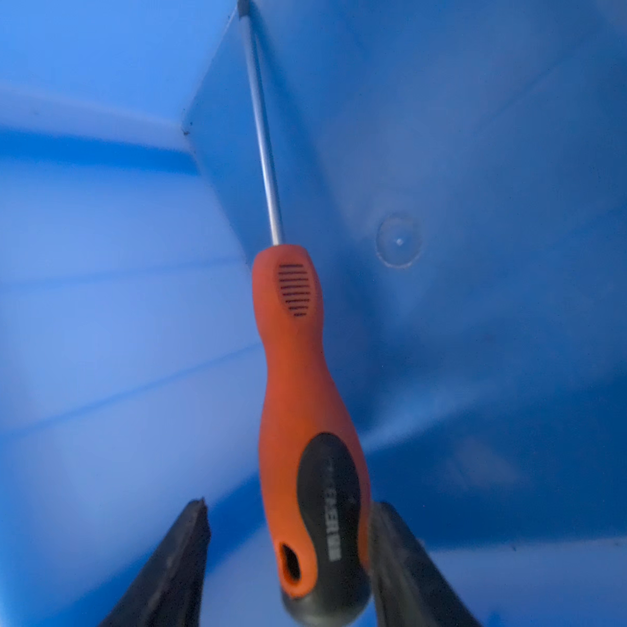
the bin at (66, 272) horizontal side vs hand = left
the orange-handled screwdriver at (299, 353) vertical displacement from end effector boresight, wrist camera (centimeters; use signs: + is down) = -3.5
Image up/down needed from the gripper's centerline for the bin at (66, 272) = up
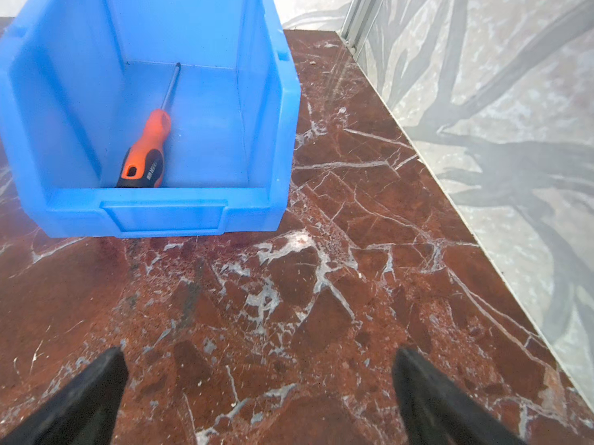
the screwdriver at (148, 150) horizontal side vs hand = left
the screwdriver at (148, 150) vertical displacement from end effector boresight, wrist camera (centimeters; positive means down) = -2.7
